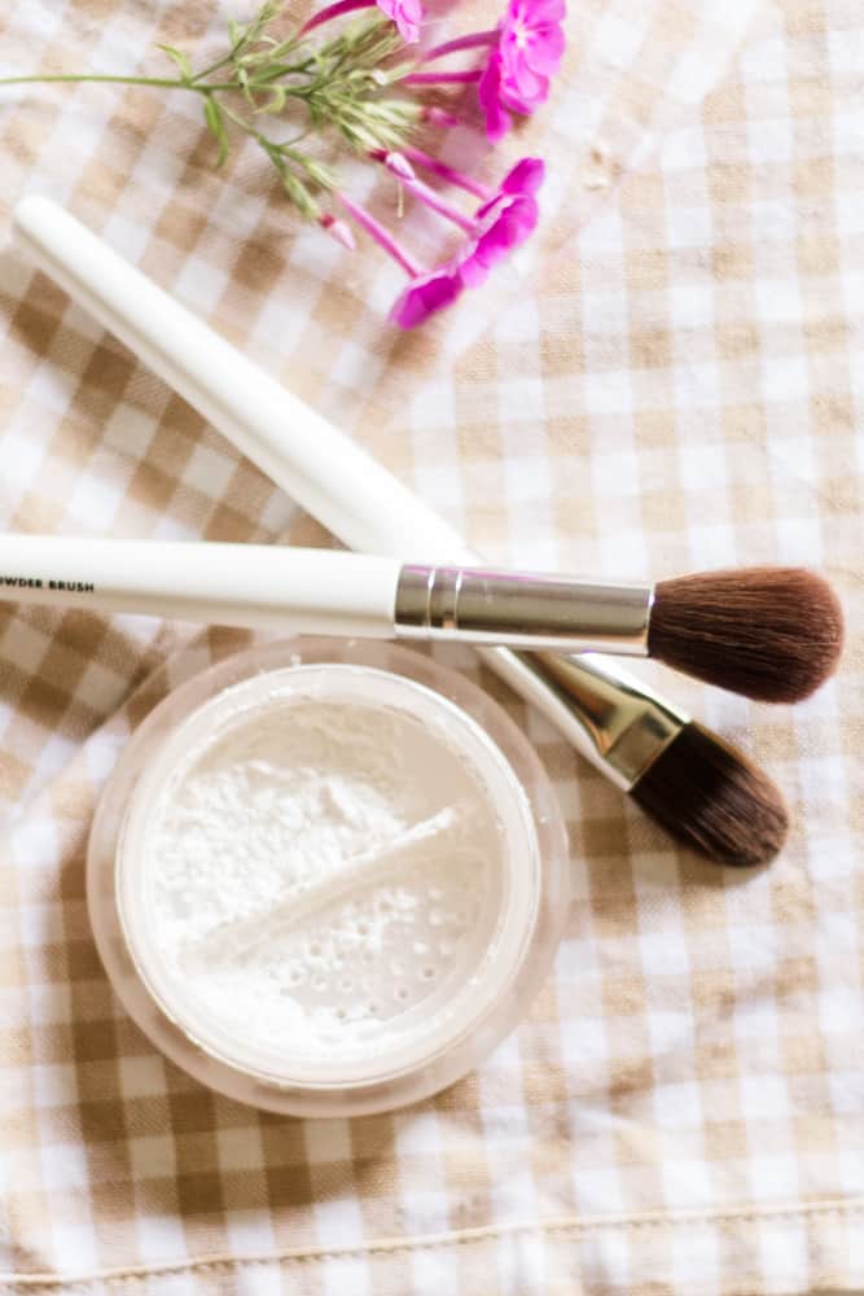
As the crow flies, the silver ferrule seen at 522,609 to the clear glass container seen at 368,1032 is 71 mm.
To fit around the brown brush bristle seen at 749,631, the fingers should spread 18 mm.
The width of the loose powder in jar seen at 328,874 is 63 mm.
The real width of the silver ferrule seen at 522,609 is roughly 10 mm.
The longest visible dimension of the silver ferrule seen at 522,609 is 35 mm.
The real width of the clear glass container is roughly 72 mm.
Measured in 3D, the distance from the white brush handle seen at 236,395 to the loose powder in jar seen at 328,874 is 73 mm.
